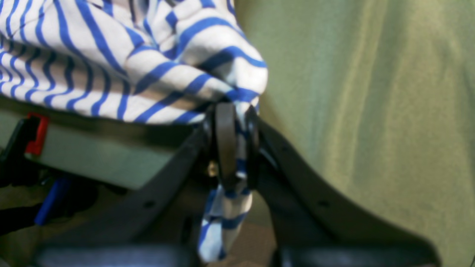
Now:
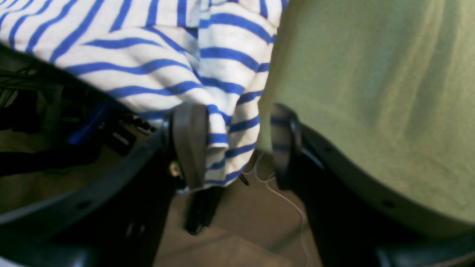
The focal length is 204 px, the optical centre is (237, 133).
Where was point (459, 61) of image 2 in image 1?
[393, 99]
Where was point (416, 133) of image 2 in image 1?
[366, 177]
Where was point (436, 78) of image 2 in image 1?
[373, 119]
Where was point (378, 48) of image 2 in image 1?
[310, 98]
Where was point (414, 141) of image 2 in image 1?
[365, 186]
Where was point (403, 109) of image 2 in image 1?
[347, 155]
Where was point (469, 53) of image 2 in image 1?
[401, 89]
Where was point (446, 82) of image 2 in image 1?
[384, 122]
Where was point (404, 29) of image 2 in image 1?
[331, 76]
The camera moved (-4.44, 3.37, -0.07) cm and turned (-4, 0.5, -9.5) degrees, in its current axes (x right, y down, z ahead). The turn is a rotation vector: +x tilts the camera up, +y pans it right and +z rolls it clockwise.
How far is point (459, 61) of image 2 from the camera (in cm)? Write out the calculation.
In image 1: (393, 99)
Lens distortion: too large to triangulate
Depth by eye ≈ 13.3 cm
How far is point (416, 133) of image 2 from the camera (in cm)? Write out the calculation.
In image 1: (366, 177)
Lens distortion: small
Without the rotation = (366, 177) rotated by (4, -0.5, 9.5) degrees = (354, 182)
Shift in x = 354 − 416 = -62 px
Pixels from centre = 354 − 237 = 117 px
Depth = (focal length × move right − pixels from centre × move ahead) / shift = (204 × (-4.44) − 117 × (-0.07)) / (-62) = (-905.76 − (-8.19)) / (-62) = -897.57 / (-62) = 14.5 cm
